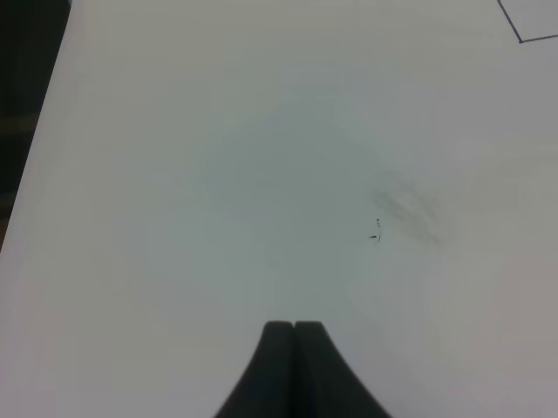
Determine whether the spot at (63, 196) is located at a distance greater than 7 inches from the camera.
yes
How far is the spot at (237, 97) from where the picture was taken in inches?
About 18.9 inches from the camera.
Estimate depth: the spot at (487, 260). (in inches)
It's about 14.2 inches away.
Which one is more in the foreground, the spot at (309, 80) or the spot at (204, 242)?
It's the spot at (204, 242).
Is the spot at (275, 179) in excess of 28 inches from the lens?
no
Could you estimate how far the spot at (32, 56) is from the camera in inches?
The camera is 21.5 inches from the spot at (32, 56).
